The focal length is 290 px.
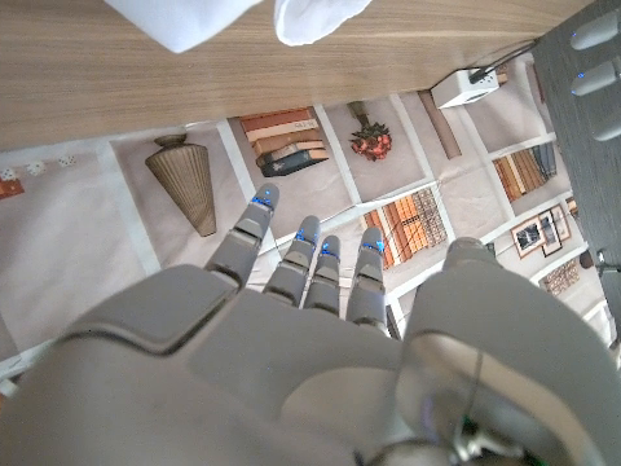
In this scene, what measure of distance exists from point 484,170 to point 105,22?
69.0cm

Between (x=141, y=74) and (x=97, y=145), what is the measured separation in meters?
0.14

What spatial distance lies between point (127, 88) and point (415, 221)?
470 millimetres

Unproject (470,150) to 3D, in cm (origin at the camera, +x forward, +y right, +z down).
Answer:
(63.3, 36.8, -17.4)

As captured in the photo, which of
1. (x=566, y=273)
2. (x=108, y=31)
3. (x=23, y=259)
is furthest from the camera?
(x=566, y=273)

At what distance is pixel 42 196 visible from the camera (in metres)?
0.36

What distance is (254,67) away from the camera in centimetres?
34.9

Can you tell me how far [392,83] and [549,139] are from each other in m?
0.55

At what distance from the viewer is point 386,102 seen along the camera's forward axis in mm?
573

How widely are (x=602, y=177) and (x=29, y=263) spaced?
2017mm

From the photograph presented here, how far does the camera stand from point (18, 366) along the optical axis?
0.34m

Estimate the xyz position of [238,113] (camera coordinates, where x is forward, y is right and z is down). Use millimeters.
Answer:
(443, -103, -163)

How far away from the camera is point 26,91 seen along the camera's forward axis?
0.28 metres

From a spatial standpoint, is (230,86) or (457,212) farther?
(457,212)

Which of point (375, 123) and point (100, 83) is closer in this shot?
point (100, 83)

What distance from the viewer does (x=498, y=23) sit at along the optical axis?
0.44 metres

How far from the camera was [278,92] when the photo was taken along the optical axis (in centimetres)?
42.6

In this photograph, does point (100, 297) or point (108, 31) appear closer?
point (108, 31)

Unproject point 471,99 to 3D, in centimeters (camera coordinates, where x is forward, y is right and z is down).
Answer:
(64.6, 37.7, -28.8)

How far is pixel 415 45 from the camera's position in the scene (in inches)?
16.84

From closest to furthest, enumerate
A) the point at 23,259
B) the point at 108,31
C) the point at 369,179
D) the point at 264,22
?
the point at 108,31 < the point at 264,22 < the point at 23,259 < the point at 369,179

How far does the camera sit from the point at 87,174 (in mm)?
381

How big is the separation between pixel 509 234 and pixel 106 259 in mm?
762
